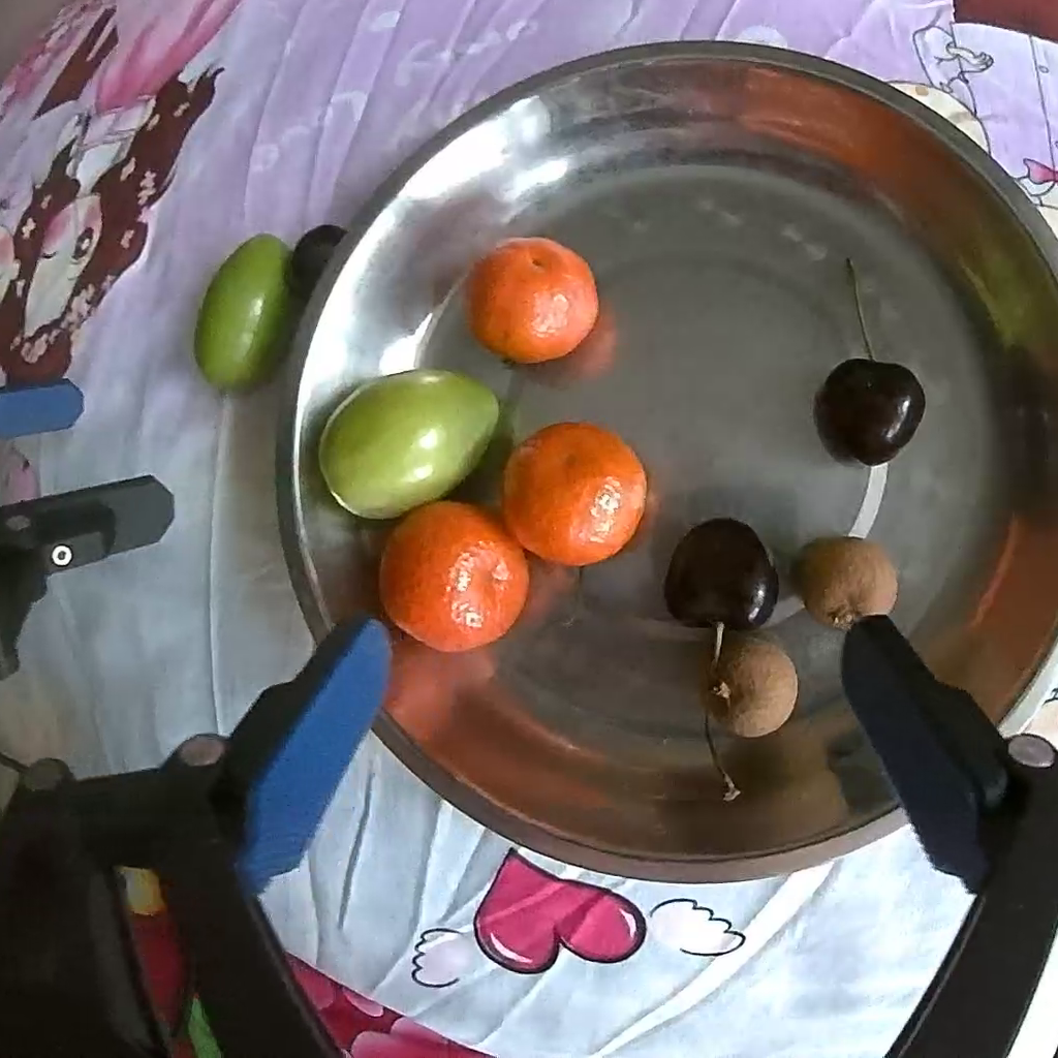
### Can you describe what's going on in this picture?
A shallow round metal pan holding several kinds of fruit sits on a cloth printed with cartoon pictures. A few more fruits lie on the cloth just outside the pan. The two jaws of a gripper reach in from the bottom of the view.

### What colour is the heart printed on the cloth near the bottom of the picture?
The heart is a deep pink.

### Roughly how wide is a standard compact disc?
About 12 centimetres across

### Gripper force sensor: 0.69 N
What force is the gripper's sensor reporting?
0.69 N

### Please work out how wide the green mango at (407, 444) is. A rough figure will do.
approx. 36 mm

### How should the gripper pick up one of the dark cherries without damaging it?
Close gently around its sides with light force, so the skin doesn't split and the stem isn't pulled off.

